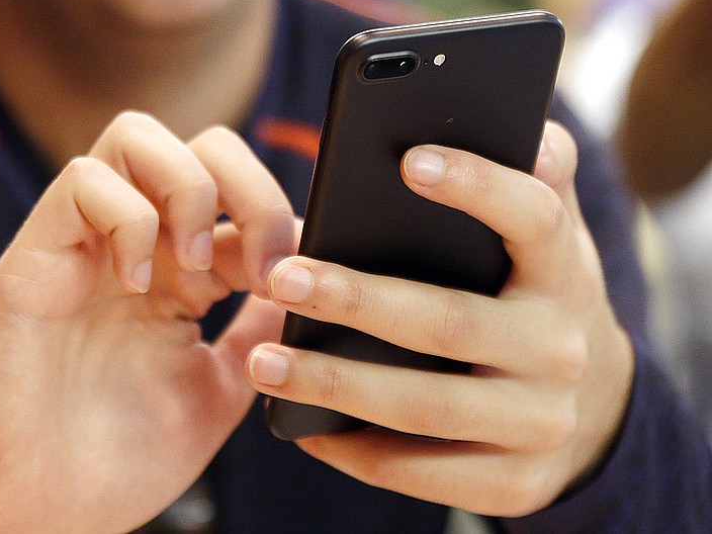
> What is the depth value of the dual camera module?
402 millimetres
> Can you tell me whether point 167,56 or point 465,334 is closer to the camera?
Point 465,334
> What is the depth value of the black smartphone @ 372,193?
424 millimetres
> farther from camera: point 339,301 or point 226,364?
Point 226,364
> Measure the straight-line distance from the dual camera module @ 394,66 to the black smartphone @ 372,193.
47 millimetres
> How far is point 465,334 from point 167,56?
274 millimetres
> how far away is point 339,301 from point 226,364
98 millimetres
